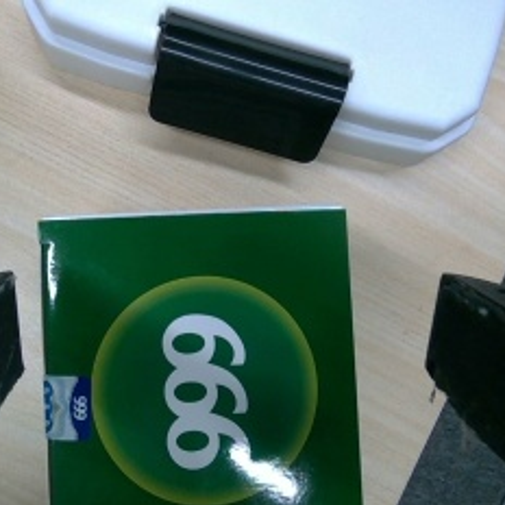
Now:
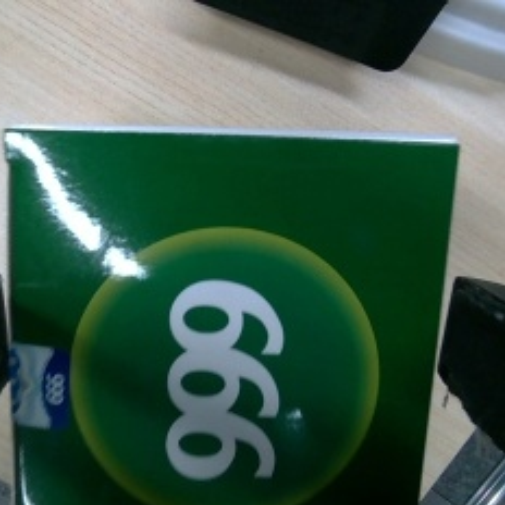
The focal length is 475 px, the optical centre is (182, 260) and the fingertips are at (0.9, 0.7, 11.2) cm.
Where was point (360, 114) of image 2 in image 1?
[292, 194]
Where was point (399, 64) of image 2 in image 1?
[314, 156]
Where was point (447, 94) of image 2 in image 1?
[355, 176]
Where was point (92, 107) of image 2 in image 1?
[82, 204]
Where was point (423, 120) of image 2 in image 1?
[340, 196]
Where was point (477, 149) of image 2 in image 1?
[384, 214]
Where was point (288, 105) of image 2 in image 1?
[235, 192]
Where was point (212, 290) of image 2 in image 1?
[191, 321]
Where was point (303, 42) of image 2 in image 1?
[242, 146]
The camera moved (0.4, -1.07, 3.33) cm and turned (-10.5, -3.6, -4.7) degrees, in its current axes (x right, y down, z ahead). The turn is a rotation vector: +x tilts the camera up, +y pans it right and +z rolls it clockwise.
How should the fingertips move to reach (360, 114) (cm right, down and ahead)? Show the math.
Match in image 1: (292, 194)
Lens distortion: small
Corrected for the turn = (292, 194) rotated by (10.5, 3.6, 4.7) degrees = (339, 111)
Parallax in x = 339 − 360 = -21 px
Pixels from centre = 339 − 182 = 157 px
Depth = (focal length × move right − pixels from centre × move ahead) ÷ parallax = (475 × 0.4 − 157 × 3.33) ÷ (-21) = (190 − 522.81) ÷ (-21) = -332.81 ÷ (-21) = 15.8 cm
Right of the camera = (x − centre x) × depth ÷ focal length = (360 − 182) × 15.8 ÷ 475 = 5.9 cm
Down from the camera = (y − centre y) × depth ÷ focal length = (114 − 260) × 15.8 ÷ 475 = -4.9 cm
Offset = (right, down, depth) − fingertips = (5.9, -4.9, 15.8) − (0.9, 0.7, 11.2) = (5.0, -5.6, 4.6) cm
If I closed now, would that point be between the fingertips? no
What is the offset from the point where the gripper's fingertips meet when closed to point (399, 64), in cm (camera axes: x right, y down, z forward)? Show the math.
Match in image 1: (314, 156)
Lens distortion: small
Corrected for the turn = (314, 156) rotated by (10.5, 3.6, 4.7) degrees = (368, 70)
Parallax in x = 368 − 399 = -31 px
Pixels from centre = 368 − 182 = 186 px
Depth = (focal length × move right − pixels from centre × move ahead) ÷ parallax = (475 × 0.4 − 186 × 3.33) ÷ (-31) = (190 − 619.38) ÷ (-31) = -429.38 ÷ (-31) = 13.9 cm
Right of the camera = (x − centre x) × depth ÷ focal length = (399 − 182) × 13.9 ÷ 475 = 6.4 cm
Down from the camera = (y − centre y) × depth ÷ focal length = (64 − 260) × 13.9 ÷ 475 = -5.7 cm
Offset = (right, down, depth) − fingertips = (6.4, -5.7, 13.9) − (0.9, 0.7, 11.2) = (5.5, -6.4, 2.7) cm
If I closed now, would that point be between the fingertips? no
